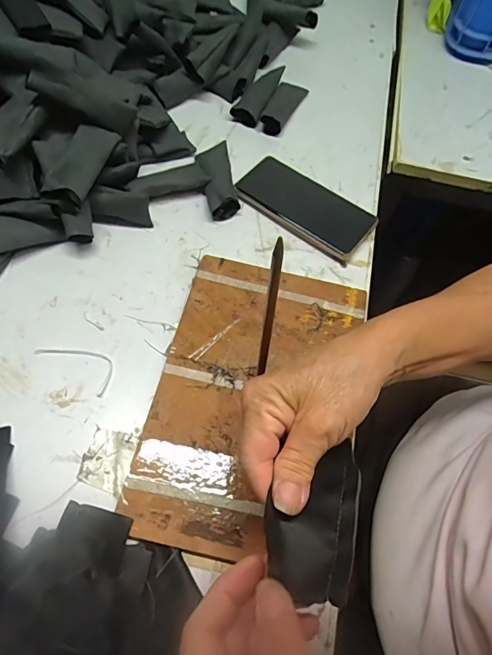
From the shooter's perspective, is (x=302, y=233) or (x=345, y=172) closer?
(x=302, y=233)

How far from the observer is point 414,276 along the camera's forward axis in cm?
91.6

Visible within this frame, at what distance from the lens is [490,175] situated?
0.55 meters

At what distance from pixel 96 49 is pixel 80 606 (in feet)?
1.90

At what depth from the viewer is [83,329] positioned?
0.42 meters

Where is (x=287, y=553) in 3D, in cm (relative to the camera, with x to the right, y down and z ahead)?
(2.0, 11.0, 20.9)

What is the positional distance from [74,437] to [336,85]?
0.58m

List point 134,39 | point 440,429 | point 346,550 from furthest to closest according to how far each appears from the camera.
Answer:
1. point 134,39
2. point 440,429
3. point 346,550

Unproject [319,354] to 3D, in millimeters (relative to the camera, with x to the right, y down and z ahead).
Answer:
(41, 15, 241)

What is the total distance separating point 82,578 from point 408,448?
0.918ft

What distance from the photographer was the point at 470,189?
0.56 meters

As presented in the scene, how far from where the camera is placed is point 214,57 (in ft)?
1.82

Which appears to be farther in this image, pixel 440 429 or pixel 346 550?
pixel 440 429

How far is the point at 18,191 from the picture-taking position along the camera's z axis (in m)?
0.44

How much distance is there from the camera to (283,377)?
0.23 metres

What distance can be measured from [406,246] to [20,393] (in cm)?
73.4

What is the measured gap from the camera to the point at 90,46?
519 mm

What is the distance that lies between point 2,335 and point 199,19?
1.625 ft

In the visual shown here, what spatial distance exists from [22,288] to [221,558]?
0.32 meters

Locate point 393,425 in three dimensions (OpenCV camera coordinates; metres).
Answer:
(0.148, 0.098, 0.432)

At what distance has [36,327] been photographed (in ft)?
1.37

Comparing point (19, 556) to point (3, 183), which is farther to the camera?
point (3, 183)

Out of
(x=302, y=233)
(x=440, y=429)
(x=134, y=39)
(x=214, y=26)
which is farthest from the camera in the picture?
(x=214, y=26)
